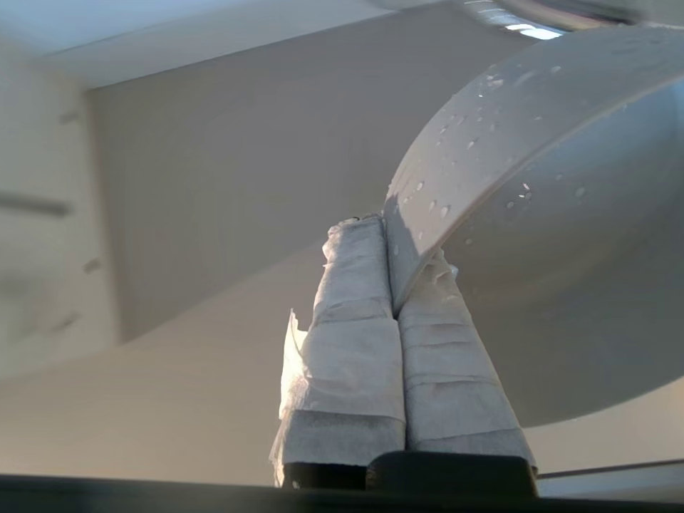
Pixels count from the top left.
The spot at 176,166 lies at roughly 61.9 cm from the camera.
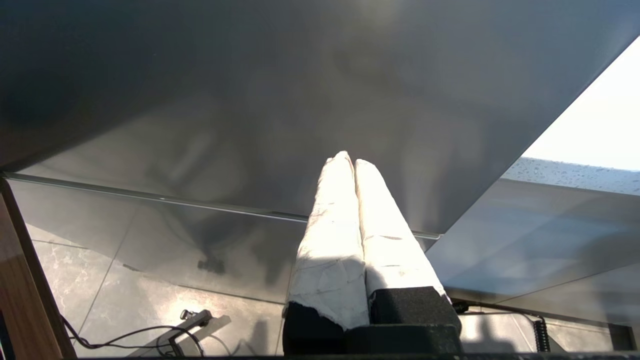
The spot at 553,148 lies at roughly 30.2 cm from the camera.
